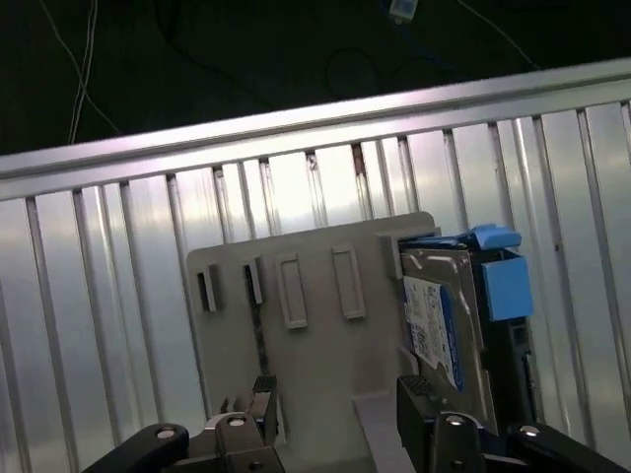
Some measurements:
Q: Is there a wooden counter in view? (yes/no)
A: no
Q: Camera distance of the disk? A rough figure will do. Not visible? Then just say "null".
A: 9 inches
Q: Which is nearer to the camera, would you say: the spot at pixel [360, 25] or the grey holder at [296, 346]? Not visible? Then just say "null".
A: the grey holder at [296, 346]
